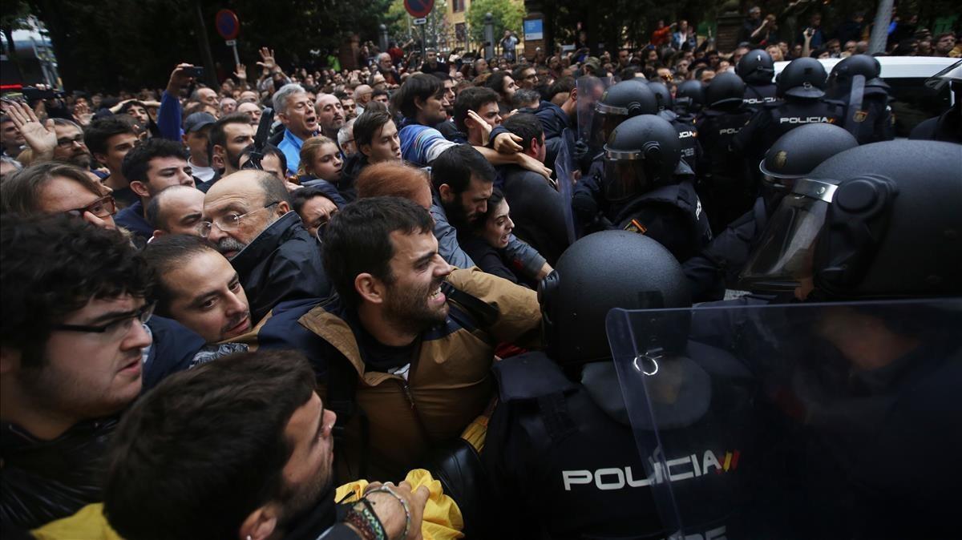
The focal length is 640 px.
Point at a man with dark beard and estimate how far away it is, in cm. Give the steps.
Position in the image: (400, 336)
Edges: (394, 197), (402, 473)
Size in pixels = √((402 - 394)² + (473 - 197)²) = 276 px
Physical size ≈ 53.5 cm
Distance from the camera = focal length × physical size / size in pixels = 640 × 53.5 / 276 = 124.1 cm
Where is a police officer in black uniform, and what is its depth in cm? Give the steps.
Position in the image: (756, 219)
Edges: (693, 298), (826, 125)
Size in pixels = √((826 - 693)² + (298 - 125)²) = 218 px
Physical size ≈ 61.7 cm
Distance from the camera = focal length × physical size / size in pixels = 640 × 61.7 / 218 = 181.1 cm
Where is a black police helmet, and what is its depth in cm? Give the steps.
Position in the image: (605, 290)
Edges: (543, 331), (668, 251)
Size in pixels = √((668 - 543)² + (331 - 251)²) = 148 px
Physical size ≈ 25.4 cm
Distance from the camera = focal length × physical size / size in pixels = 640 × 25.4 / 148 = 109.8 cm
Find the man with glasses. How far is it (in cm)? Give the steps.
Position in the image: (264, 239)
Edges: (223, 178), (300, 297)
Size in pixels = √((300 - 223)² + (297 - 178)²) = 142 px
Physical size ≈ 34.3 cm
Distance from the camera = focal length × physical size / size in pixels = 640 × 34.3 / 142 = 154.6 cm
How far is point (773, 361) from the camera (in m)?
0.835
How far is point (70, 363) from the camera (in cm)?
93.2
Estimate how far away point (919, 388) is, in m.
0.778
